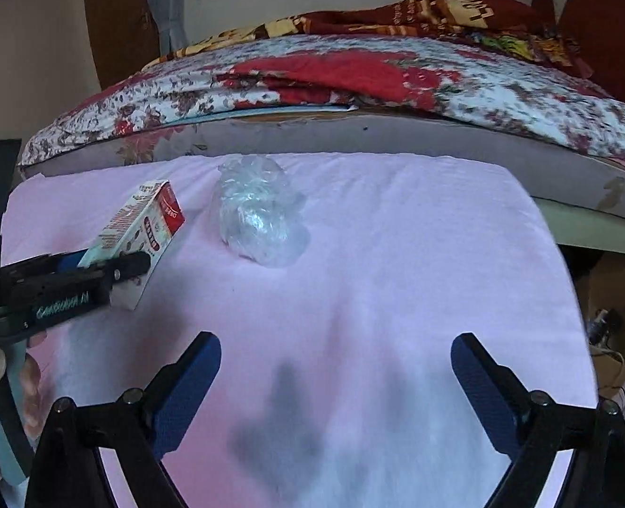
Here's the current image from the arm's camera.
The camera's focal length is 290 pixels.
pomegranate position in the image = Not in this picture.
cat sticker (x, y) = Can't see any cat sticker.
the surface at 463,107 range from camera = 29.0 cm.
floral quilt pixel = 379,87
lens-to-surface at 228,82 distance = 35.2 cm.
